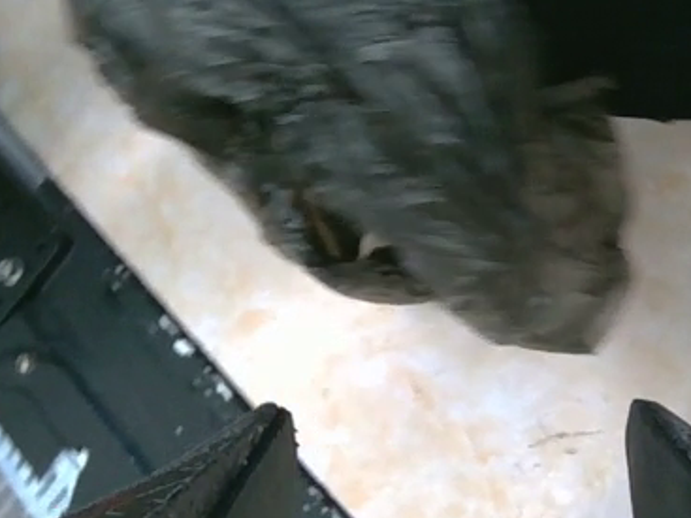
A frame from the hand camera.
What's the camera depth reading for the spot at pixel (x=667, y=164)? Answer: Roughly 340 mm.
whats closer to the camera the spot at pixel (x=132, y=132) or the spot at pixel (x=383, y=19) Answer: The spot at pixel (x=383, y=19).
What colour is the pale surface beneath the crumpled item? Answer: Cream with light orange-tan patches
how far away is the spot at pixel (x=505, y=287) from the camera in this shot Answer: Roughly 174 mm.
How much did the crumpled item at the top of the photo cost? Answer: The photo can't tell us that
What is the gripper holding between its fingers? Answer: Nothing; the gap between them is empty
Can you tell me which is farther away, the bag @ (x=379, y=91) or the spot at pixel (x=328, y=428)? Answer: The spot at pixel (x=328, y=428).
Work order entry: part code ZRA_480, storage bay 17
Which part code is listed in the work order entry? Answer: The part code listed is ZRA_480.
